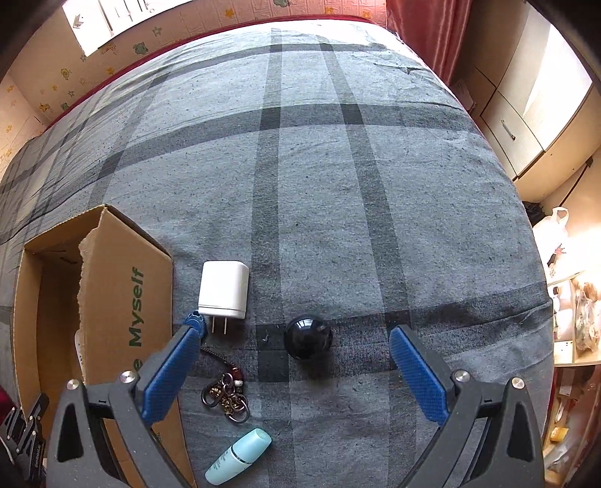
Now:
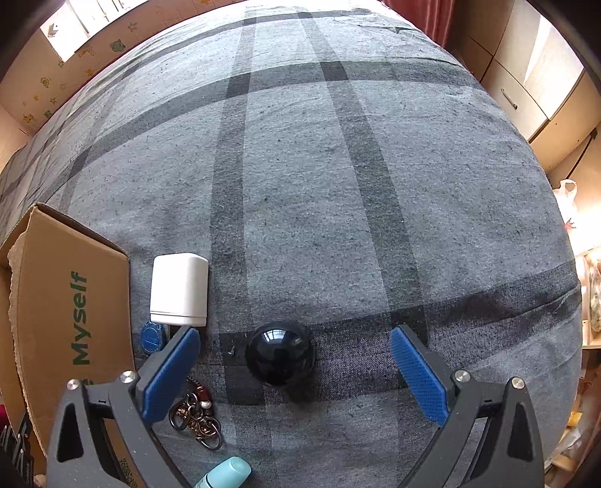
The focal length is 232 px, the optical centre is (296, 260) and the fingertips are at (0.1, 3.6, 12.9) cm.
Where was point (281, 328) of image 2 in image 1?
[310, 318]
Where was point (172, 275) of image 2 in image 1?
[223, 277]
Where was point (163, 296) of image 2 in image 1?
[214, 293]
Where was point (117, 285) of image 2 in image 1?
[164, 282]
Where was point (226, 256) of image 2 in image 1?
[264, 266]
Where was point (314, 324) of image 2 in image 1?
[329, 320]
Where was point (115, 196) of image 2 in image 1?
[156, 204]
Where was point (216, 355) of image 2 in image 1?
[252, 342]
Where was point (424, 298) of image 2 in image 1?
[410, 305]
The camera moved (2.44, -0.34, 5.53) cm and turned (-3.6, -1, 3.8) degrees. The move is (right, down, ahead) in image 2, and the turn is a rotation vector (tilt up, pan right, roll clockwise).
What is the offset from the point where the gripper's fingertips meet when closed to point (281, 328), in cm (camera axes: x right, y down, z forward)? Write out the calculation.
Match in image 1: (310, 318)
Lens distortion: small
Corrected for the turn = (310, 318) rotated by (3.6, 1, -3.8) degrees = (317, 302)
Disparity in x = 317 - 281 = 36 px
Pixels from centre = 317 - 296 = 21 px
Depth = (focal length · move right - pixels from centre · move ahead) / disparity = (232 · 2.44 - 21 · 5.53) / 36 = (566.08 - 116.13) / 36 = 449.95 / 36 = 12.5 cm
Right of the camera = (x - centre x) · depth / focal length = (281 - 296) · 12.5 / 232 = -0.8 cm
Down from the camera = (y - centre y) · depth / focal length = (328 - 260) · 12.5 / 232 = 3.7 cm
Offset = (right, down, depth) - fingertips = (-0.8, 3.7, 12.5) - (0.1, 3.6, 12.9) = (-0.9, 0.1, -0.4) cm
If I closed now, would that point be between the fingertips? yes
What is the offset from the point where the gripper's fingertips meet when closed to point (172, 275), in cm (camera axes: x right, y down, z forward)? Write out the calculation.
Match in image 1: (223, 277)
Lens distortion: too large to triangulate
Depth ≈ 14.3 cm
Right of the camera ≈ -8.6 cm
Down from the camera ≈ 1.0 cm
Offset = (right, down, depth) - fingertips = (-8.6, 1.0, 14.3) - (0.1, 3.6, 12.9) = (-8.7, -2.6, 1.4) cm
If I closed now, would that point be between the fingertips? no
